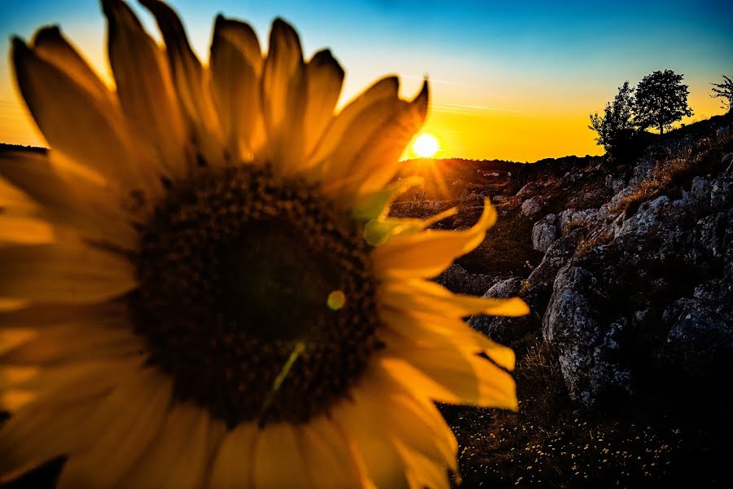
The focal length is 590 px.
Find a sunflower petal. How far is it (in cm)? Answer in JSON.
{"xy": [284, 99], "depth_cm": 22.0}
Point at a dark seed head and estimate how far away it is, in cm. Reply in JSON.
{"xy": [255, 296], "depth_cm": 23.0}
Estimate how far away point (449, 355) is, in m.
0.243
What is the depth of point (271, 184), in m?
0.251
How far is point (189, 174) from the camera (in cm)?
23.6
